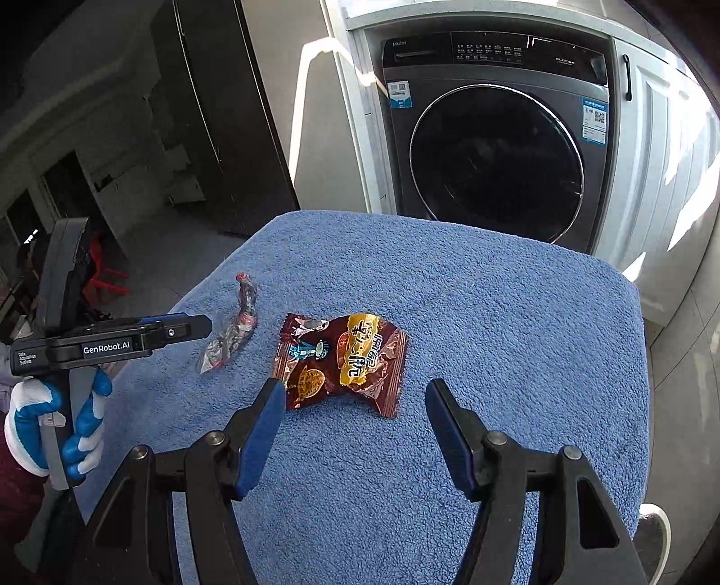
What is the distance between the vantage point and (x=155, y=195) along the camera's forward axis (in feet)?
10.847

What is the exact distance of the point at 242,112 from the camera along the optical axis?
844mm

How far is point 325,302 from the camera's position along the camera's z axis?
29.4cm

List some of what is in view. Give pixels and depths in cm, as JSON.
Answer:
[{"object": "blue towel", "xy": [518, 324], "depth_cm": 22.7}, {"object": "dark front-loading washing machine", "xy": [495, 167], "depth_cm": 55.9}]

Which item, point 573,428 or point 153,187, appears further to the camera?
point 153,187

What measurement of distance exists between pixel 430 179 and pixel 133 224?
15.168ft

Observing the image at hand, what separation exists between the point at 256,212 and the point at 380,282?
1.229 meters

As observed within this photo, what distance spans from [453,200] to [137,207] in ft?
15.306

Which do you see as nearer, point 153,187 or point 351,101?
point 351,101

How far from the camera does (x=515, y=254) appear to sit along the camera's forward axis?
293 millimetres

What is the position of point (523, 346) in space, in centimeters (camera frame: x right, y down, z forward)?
(14.6, 2.9, 21.0)

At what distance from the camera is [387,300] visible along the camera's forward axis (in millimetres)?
281

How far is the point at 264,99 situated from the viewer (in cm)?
74.9

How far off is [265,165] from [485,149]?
0.865m

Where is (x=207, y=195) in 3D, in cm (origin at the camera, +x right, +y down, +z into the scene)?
(-95.2, -75.5, 148.5)

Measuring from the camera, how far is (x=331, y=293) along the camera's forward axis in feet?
1.008

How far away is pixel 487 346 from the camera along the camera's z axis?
0.219 meters

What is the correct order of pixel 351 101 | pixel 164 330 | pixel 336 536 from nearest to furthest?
1. pixel 336 536
2. pixel 164 330
3. pixel 351 101
